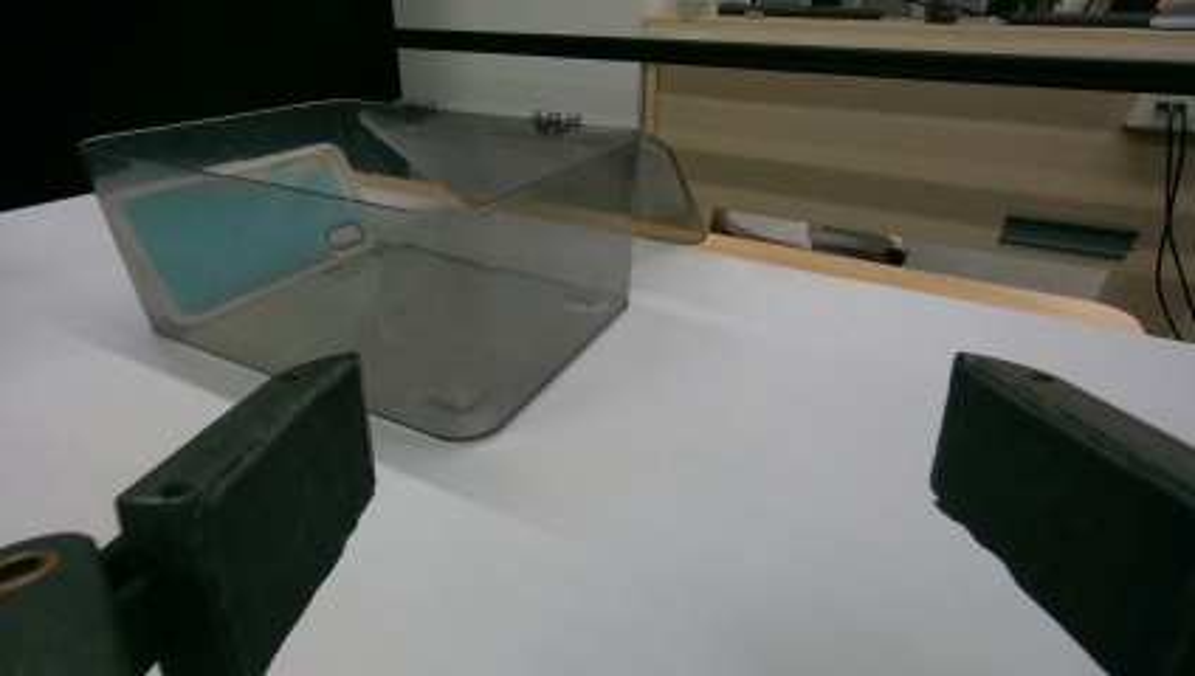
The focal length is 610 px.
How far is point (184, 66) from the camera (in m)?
1.26
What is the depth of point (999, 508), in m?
0.08
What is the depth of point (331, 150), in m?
0.41
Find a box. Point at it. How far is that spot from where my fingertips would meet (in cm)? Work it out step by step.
Where the fingertips would meet: at (644, 384), depth: about 11.2 cm
Box: at (404, 232), depth: about 20.6 cm
Forward = object depth - fingertip depth = 20.6 - 11.2 = 9.4 cm
Right of the fingertips: about -7.3 cm
Down from the fingertips: about -4.4 cm
Total distance = sqrt(forward^2 + right^2 + down^2) = sqrt(9.4^2 + (-7.3)^2 + (-4.4)^2) = 12.7 cm
